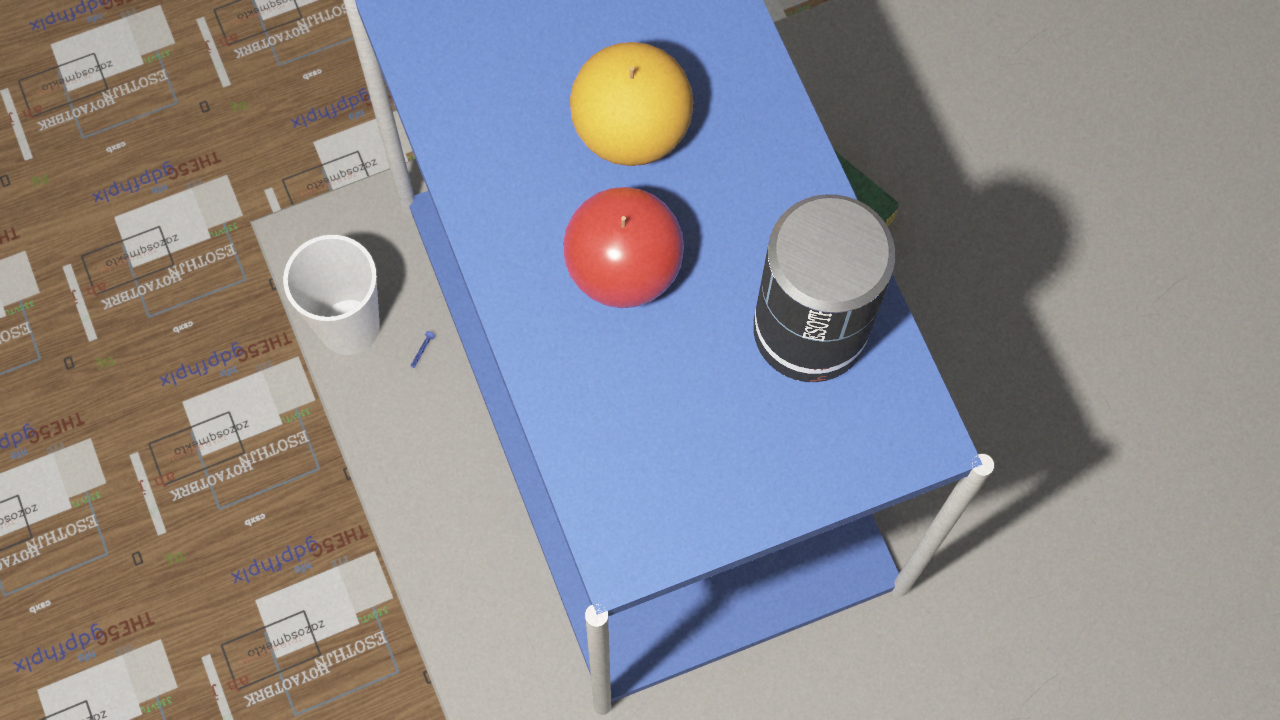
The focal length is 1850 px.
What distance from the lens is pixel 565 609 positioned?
1.341 metres

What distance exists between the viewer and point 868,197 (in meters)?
1.426

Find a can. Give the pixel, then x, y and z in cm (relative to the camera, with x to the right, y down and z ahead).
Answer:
(822, 286), at (9.3, -3.8, 94.9)

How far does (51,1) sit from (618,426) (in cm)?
162.9

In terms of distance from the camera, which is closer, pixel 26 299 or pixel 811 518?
pixel 811 518

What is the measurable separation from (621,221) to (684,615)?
0.411 m

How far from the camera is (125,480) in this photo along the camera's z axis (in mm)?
2196

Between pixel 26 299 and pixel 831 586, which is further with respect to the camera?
pixel 26 299

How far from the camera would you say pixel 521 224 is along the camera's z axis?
1091mm

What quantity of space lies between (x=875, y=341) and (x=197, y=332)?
136.7cm

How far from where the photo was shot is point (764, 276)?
0.984m

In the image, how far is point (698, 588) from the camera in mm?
1338

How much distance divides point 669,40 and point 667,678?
46.4cm

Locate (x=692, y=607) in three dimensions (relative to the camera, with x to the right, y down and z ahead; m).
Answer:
(0.038, 0.178, 1.333)

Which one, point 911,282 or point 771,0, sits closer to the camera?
point 911,282

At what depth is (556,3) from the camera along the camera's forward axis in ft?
3.739

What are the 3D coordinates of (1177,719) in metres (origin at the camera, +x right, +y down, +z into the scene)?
(0.385, 0.257, 1.327)

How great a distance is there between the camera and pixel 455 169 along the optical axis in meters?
1.102
